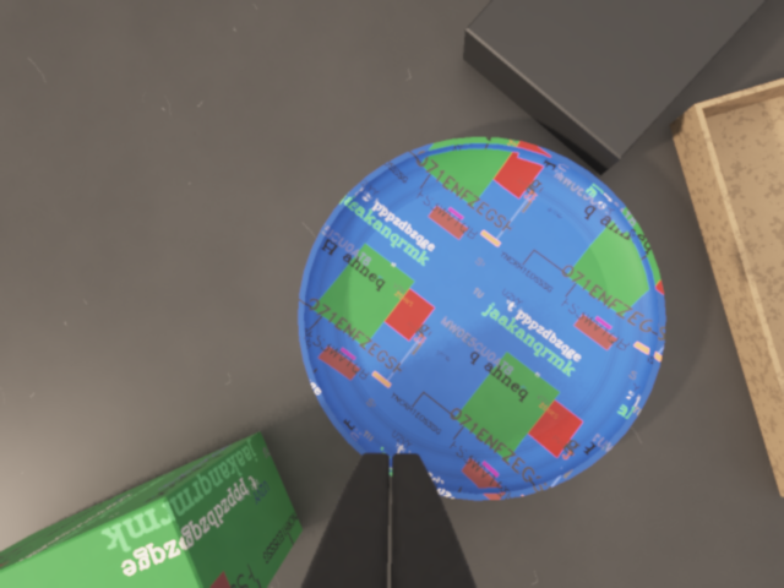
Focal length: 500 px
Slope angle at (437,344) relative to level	0°
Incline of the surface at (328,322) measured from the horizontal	27°
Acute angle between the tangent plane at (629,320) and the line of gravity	62°
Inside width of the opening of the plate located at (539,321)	0.148 m
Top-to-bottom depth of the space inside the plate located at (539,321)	0.012 m
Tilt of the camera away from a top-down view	6°
